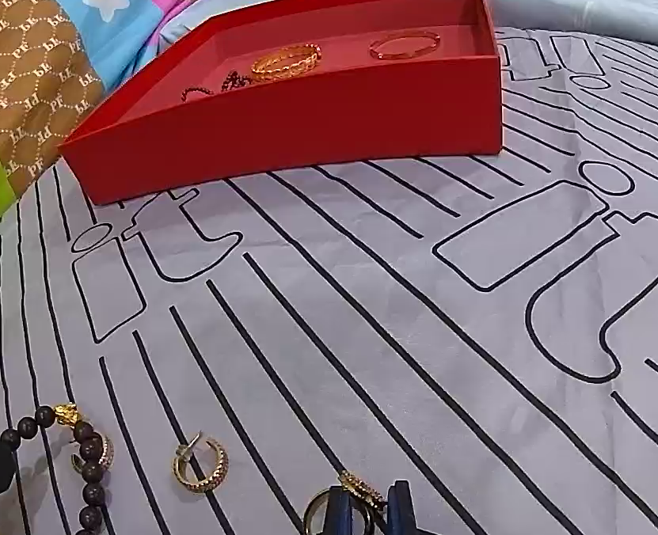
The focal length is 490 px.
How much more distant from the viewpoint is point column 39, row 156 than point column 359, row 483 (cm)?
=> about 26.7 centimetres
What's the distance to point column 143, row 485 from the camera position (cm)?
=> about 13.9 centimetres
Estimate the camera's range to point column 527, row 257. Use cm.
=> about 16.8 centimetres
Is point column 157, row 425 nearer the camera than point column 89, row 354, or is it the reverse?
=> point column 157, row 425
